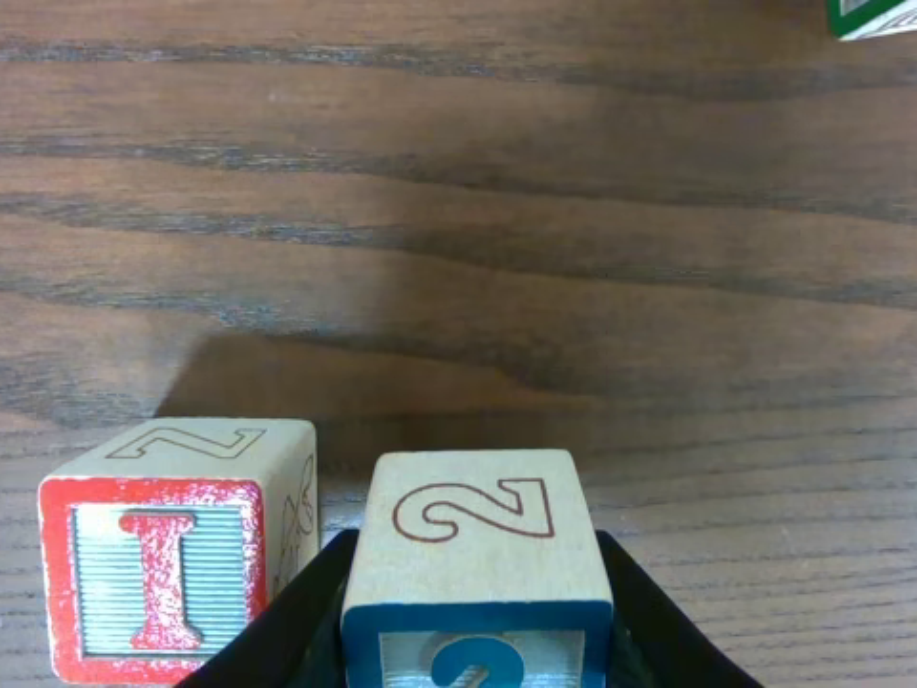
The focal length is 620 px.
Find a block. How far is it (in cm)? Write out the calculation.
Location: (478, 599)
Opposite edges: (352, 568), (602, 568)
Apparent size = 602 - 352 = 250 px
Real size ~ 3.0 cm
Depth = focal length * real size / apparent size = 620 * 3.0 / 250 = 7.4 cm
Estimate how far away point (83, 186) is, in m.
0.10
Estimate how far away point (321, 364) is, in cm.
10.9
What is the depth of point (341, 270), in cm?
10.7
